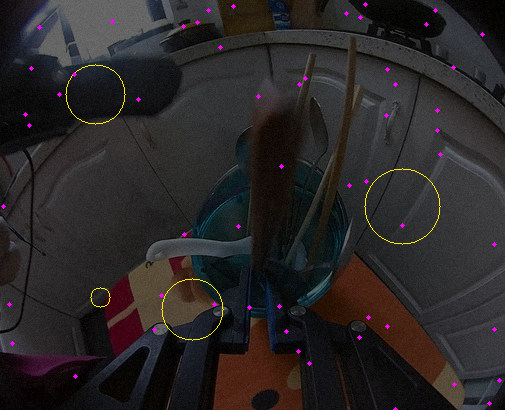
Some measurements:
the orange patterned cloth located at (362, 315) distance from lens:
19 centimeters
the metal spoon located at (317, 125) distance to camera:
12 centimeters
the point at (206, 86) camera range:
43 centimeters
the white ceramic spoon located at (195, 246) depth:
13 centimeters
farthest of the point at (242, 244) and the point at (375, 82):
The point at (375, 82)
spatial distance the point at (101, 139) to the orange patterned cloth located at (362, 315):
65 centimeters
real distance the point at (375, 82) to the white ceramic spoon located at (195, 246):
43 centimeters
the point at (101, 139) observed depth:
35 centimeters
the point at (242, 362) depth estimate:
19 centimeters
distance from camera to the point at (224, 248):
15 centimeters
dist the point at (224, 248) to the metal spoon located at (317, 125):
12 centimeters
